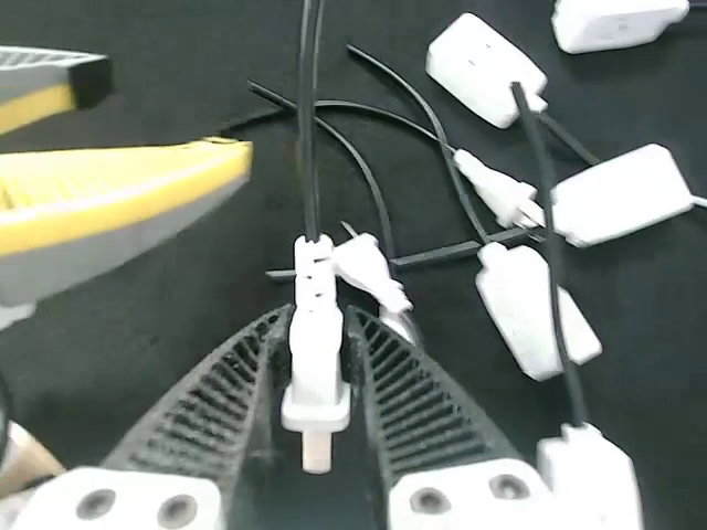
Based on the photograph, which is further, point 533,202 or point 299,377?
point 533,202

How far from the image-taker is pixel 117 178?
10.8 cm

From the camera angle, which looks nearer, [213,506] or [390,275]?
[213,506]

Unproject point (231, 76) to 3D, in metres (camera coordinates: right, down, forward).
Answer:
(-0.061, -0.095, 0.266)

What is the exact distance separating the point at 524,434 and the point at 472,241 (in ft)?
0.29

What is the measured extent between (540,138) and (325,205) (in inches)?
4.34

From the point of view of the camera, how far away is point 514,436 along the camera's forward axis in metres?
0.22

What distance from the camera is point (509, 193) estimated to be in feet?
0.73

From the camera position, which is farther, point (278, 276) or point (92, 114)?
point (92, 114)

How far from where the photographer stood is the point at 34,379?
234 millimetres

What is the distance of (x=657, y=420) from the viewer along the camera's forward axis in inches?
8.40

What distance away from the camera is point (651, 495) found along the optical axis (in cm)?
20.6

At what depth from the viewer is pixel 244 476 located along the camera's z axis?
0.08 m

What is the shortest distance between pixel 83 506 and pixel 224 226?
0.18 m

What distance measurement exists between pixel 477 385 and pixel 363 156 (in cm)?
12.1

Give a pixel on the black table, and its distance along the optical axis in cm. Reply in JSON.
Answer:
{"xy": [663, 330], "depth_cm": 22.2}

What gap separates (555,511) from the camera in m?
0.07

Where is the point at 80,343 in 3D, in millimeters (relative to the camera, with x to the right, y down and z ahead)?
(-125, 41, 236)

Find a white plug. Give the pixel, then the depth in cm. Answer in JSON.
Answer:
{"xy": [314, 381], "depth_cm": 11.8}
